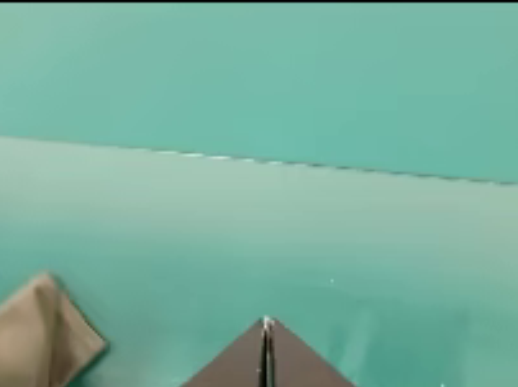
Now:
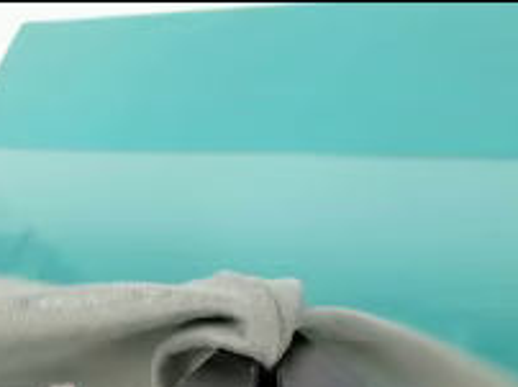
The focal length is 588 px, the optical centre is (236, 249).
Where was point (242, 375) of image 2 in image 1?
on the gripper
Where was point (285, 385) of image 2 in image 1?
on the gripper
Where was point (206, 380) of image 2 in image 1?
on the gripper
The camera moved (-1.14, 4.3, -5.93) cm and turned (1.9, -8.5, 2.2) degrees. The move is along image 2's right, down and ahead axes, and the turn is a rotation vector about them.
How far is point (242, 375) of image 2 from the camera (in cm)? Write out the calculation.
Same point in image 1: it moves with the camera, so can't triangulate
Estimated depth ≈ 13.2 cm
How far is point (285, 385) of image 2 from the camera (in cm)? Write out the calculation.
Same point in image 1: it moves with the camera, so can't triangulate
Estimated depth ≈ 13.1 cm
